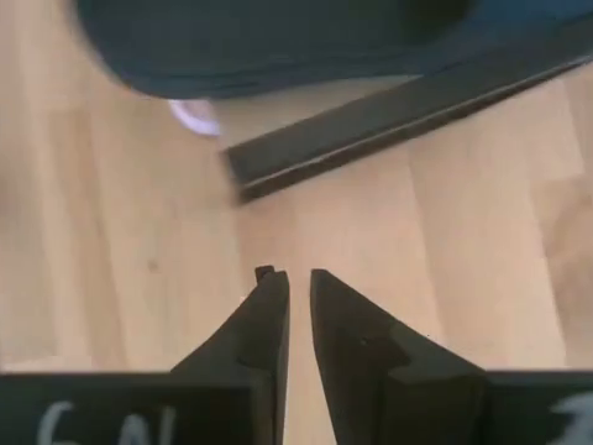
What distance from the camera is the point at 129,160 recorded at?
301 mm

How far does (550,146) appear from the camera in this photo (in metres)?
0.334

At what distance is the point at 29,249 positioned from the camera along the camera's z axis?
0.288m

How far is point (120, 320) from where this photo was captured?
291mm

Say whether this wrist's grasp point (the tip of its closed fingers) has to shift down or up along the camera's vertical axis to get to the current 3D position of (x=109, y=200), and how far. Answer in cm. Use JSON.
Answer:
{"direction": "up", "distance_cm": 3.5}

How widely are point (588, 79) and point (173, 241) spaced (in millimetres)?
361

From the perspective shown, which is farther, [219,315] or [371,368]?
[219,315]

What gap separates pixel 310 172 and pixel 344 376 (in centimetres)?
24.5

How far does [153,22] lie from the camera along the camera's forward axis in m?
0.140

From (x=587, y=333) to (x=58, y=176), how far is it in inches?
16.91

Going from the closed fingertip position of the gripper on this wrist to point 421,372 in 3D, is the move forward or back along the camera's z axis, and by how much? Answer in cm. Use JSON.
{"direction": "back", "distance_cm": 5.3}

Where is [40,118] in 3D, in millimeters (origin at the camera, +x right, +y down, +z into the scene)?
(-201, -82, 296)

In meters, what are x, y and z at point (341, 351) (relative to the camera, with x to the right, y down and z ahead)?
(0.009, 0.025, 0.079)

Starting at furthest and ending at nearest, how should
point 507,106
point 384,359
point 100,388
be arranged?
point 507,106
point 384,359
point 100,388

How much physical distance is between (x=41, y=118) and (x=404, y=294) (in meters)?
0.315

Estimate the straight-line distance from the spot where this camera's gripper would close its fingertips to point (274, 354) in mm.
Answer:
46

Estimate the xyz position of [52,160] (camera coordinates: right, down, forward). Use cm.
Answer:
(-19.0, -4.9, 29.5)

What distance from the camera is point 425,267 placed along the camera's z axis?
317mm

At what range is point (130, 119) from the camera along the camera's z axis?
0.995 ft

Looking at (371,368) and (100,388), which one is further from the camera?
(371,368)

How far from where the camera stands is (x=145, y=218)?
0.299 meters

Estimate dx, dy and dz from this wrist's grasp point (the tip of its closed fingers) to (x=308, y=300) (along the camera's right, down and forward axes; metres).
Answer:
(0.006, 0.042, 0.196)

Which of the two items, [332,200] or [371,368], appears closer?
[371,368]

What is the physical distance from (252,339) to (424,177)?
28.4 cm

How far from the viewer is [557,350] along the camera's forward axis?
322mm

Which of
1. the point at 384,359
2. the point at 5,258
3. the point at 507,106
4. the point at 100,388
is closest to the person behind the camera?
the point at 100,388

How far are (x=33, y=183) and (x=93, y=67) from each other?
0.336ft
